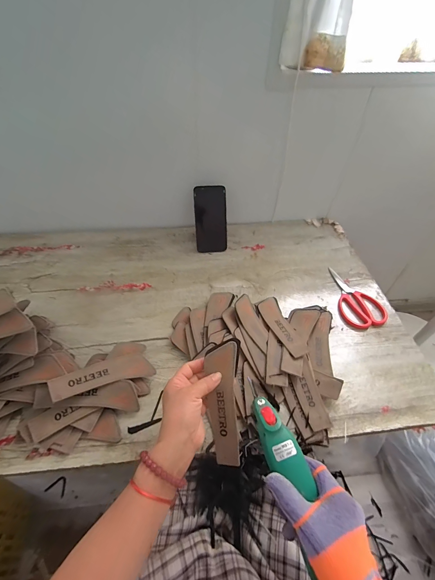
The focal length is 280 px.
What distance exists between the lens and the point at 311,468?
32.8 centimetres

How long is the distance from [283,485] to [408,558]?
2.728ft

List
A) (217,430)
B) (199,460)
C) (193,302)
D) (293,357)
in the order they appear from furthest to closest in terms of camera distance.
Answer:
1. (193,302)
2. (293,357)
3. (199,460)
4. (217,430)

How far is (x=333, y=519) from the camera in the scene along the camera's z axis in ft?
0.909

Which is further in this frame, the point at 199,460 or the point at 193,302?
the point at 193,302

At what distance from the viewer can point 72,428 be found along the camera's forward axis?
44.5cm

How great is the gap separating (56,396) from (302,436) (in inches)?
15.50

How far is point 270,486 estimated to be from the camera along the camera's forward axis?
0.300 meters

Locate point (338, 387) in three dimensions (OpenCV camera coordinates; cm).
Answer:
(21.3, 17.2, 48.8)

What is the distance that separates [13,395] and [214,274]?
469 mm

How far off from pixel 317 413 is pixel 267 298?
0.851 ft

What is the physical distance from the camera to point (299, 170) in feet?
2.460

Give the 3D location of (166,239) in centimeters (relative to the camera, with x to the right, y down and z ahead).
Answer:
(-14.7, -14.5, 79.2)

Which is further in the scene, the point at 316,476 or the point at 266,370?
the point at 266,370

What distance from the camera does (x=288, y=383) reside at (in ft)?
1.643

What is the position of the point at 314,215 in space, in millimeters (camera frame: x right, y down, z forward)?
(303, -234, 864)

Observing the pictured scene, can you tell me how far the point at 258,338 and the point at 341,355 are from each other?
17.1cm

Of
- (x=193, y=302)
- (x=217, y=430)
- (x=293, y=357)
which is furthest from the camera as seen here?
(x=193, y=302)

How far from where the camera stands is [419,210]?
968 mm

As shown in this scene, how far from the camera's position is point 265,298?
2.145 ft

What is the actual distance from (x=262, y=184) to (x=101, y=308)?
536 mm

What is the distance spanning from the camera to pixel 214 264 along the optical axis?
741 mm
